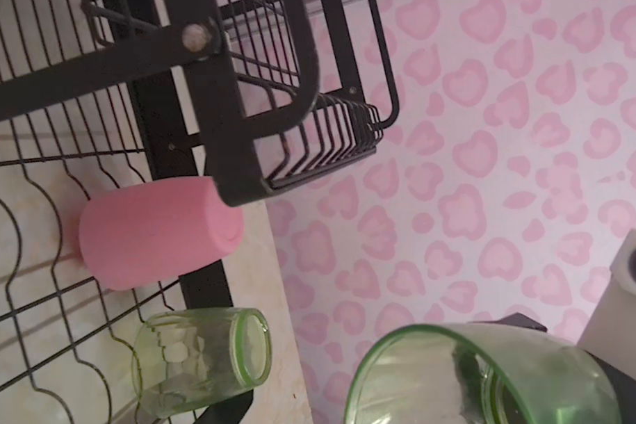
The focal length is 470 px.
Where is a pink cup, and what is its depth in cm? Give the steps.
Pixel: (161, 228)
Edges: (150, 182), (171, 278)
Size in pixels = √((171 - 150)² + (278 - 182)²) = 98 px
Real size ≈ 7.3 cm
Distance = focal length × real size / size in pixels = 470 × 7.3 / 98 = 35.0 cm
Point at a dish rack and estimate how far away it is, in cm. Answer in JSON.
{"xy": [31, 106], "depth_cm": 16.5}
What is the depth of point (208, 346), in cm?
38.0
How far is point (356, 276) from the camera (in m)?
0.816
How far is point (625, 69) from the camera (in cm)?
72.2
